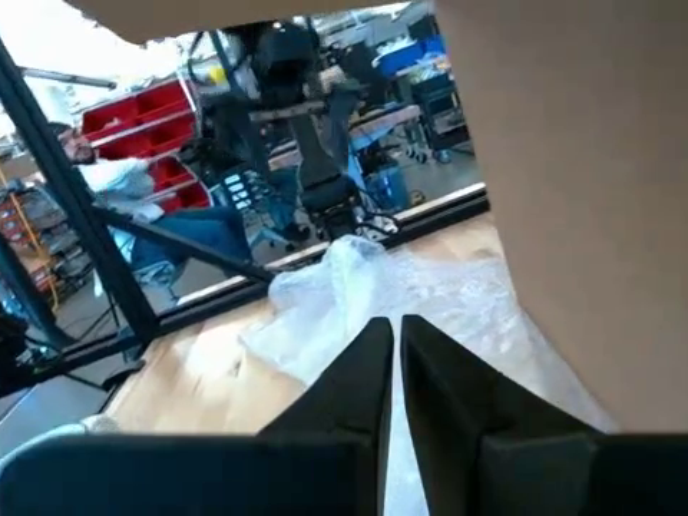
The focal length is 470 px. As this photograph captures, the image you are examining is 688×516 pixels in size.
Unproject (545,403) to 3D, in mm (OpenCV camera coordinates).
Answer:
(29, 21, 65)

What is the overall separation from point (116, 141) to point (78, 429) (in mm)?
4150

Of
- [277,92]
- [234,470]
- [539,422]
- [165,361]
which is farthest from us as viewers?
[165,361]

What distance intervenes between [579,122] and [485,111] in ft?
0.212

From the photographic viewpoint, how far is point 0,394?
76.1 cm

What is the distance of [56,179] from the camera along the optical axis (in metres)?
0.678

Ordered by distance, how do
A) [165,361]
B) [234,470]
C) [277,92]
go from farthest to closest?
[165,361] > [277,92] > [234,470]

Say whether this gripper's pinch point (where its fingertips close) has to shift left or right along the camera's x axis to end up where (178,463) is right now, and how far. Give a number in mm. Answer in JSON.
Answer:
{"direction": "left", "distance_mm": 26}

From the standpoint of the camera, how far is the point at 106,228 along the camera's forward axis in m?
0.722

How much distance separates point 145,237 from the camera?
0.737 m

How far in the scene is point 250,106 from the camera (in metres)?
0.482

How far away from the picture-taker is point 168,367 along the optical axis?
64.8 cm

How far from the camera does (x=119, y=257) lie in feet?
2.408

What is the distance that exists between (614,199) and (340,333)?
43.3cm

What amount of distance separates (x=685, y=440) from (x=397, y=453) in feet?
1.088

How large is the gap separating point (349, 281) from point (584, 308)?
1.338ft

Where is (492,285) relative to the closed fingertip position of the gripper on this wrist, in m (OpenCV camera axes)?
(0.153, 0.012, 0.410)

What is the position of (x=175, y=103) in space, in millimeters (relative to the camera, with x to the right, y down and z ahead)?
(-1440, -1322, 4041)

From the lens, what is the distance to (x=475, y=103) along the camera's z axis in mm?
207

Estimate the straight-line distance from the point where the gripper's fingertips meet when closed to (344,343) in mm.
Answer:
423

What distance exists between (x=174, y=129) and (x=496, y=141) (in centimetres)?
424.0

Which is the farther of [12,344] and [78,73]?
[78,73]

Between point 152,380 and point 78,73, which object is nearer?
point 152,380

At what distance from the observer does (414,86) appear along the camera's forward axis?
3656 mm

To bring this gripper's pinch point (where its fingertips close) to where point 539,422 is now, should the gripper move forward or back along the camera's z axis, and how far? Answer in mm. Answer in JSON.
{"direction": "back", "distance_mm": 49}

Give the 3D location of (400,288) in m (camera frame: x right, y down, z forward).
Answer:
(0.074, 0.040, 0.601)
